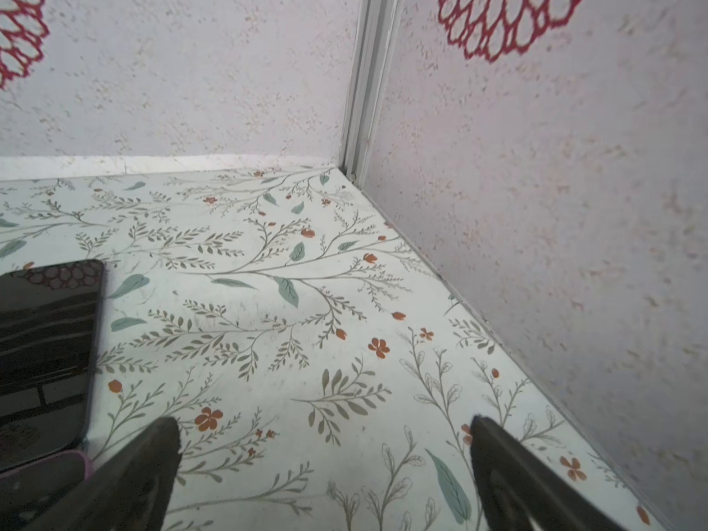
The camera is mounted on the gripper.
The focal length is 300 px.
**How far away along the pointing direction is the black phone at <9, 413> from the gripper fingertips?**
About 5.2 centimeters.

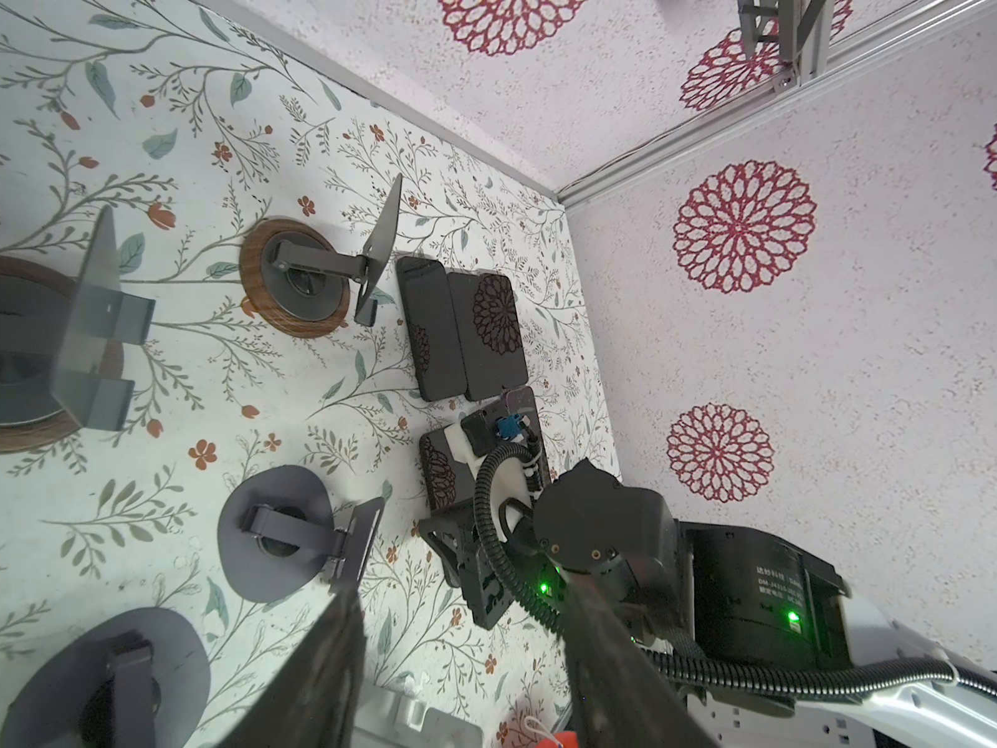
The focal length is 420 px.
**How far away along the pointing direction is the phone at <427, 307> from the gripper fingertips?**
About 37.6 centimeters.

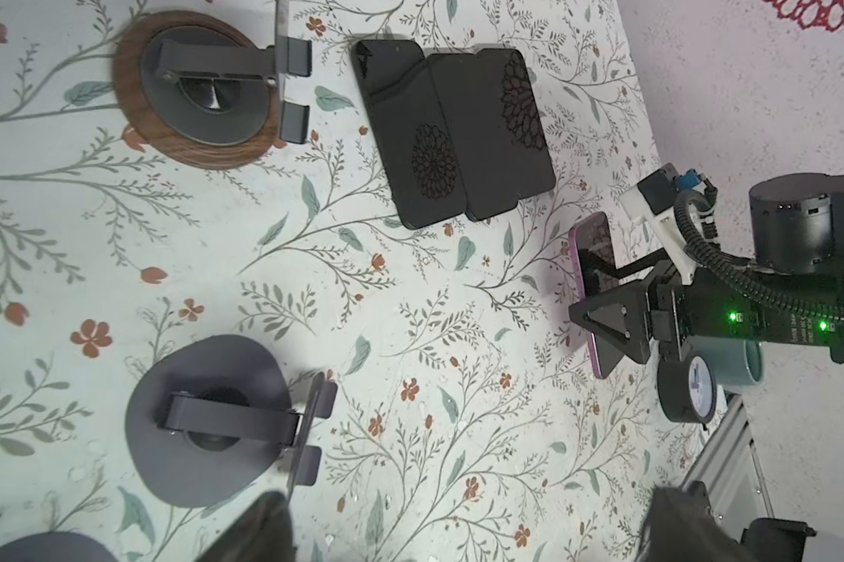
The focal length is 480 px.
**How far away along the pointing direction is the phone at <415, 144> from the gripper fingertips?**
About 33.1 centimeters.

